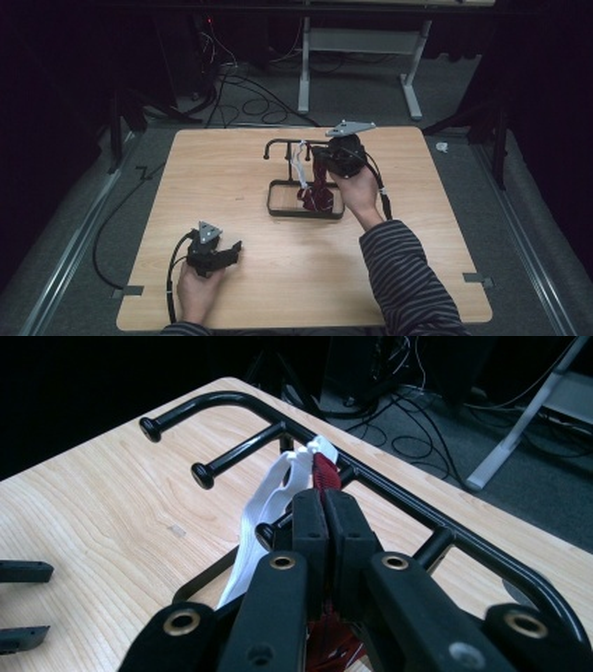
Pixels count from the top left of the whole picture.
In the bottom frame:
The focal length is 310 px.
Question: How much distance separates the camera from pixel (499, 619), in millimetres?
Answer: Roughly 56 millimetres from the viewpoint.

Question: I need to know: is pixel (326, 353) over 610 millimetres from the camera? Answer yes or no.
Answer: Yes.

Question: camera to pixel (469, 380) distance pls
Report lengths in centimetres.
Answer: Close to 127.9 centimetres.

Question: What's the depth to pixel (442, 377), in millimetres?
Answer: 1489 millimetres.

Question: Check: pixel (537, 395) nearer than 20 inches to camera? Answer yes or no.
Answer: No.

